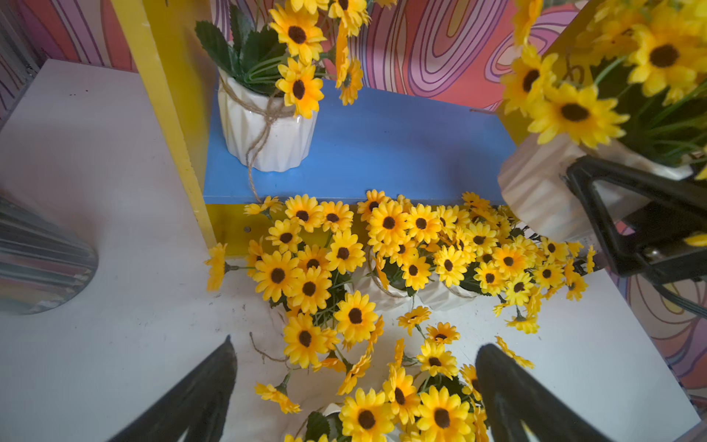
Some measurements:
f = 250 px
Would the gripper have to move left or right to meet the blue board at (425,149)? Right.
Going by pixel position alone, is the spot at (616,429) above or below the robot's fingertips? Below.
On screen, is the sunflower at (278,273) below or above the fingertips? Above.
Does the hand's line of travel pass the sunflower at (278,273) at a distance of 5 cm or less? No.
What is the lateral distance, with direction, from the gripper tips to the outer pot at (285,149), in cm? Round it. Left 7 cm.
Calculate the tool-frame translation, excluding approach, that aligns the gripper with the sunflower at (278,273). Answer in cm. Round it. Left 6 cm; down 4 cm.
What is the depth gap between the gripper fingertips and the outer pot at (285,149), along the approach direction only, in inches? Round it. Approx. 7 in.
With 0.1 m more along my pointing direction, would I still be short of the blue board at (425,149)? Yes.
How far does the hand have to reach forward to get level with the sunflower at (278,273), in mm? Approx. 92 mm.
